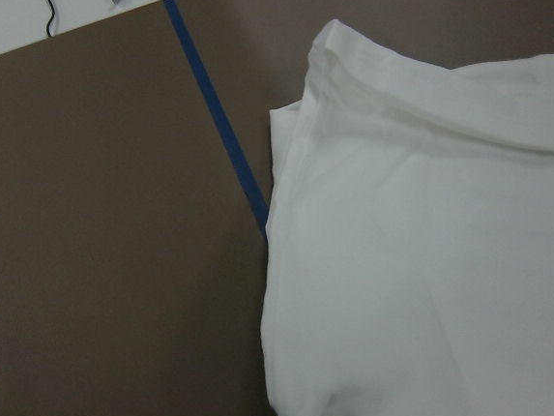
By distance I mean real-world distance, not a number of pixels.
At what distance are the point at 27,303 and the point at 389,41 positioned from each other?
1.045 feet

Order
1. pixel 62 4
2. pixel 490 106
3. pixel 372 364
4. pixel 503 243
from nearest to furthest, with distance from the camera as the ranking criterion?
pixel 372 364, pixel 503 243, pixel 490 106, pixel 62 4

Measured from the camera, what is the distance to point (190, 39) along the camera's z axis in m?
0.383

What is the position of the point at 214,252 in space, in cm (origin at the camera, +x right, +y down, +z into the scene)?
(-3.9, 2.8, 27.5)

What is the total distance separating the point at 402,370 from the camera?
0.744 ft

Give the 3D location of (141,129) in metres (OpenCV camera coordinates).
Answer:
(-0.102, -0.059, 0.336)

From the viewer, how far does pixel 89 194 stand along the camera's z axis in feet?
1.013

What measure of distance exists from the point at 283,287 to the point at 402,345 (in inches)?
2.75

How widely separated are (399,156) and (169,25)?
23.9 centimetres

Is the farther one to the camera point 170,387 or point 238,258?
point 238,258

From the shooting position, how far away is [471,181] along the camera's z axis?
281 millimetres

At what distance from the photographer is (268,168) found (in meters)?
0.304

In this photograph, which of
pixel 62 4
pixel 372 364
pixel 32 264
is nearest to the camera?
pixel 372 364

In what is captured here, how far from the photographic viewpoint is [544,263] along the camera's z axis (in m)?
0.248

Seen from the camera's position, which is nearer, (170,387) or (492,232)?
(170,387)

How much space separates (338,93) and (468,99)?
0.089 meters

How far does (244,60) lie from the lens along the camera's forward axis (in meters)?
0.362

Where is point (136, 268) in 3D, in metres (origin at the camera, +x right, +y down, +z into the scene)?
(-0.086, 0.037, 0.275)

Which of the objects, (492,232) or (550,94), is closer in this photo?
(492,232)

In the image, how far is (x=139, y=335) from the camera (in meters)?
0.253

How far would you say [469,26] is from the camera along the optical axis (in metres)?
0.356

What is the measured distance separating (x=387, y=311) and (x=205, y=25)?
28.7 centimetres

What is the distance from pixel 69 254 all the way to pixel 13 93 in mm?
179
